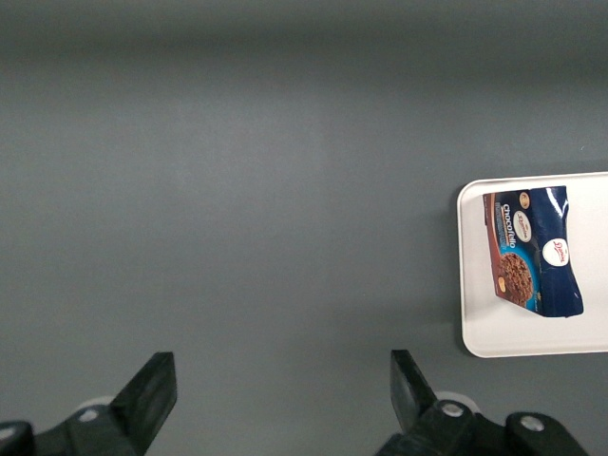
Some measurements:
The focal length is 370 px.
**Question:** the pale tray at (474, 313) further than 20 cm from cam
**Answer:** Yes.

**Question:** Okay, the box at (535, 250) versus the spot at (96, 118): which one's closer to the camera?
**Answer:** The box at (535, 250), I think.

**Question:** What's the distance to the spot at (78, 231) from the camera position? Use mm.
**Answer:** The camera is 485 mm from the spot at (78, 231).

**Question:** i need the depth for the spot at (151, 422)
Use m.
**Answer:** 0.13 m from the camera.

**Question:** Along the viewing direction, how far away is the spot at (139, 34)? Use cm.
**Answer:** It's about 47 cm away.

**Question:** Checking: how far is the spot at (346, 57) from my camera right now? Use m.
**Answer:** Roughly 0.48 m.

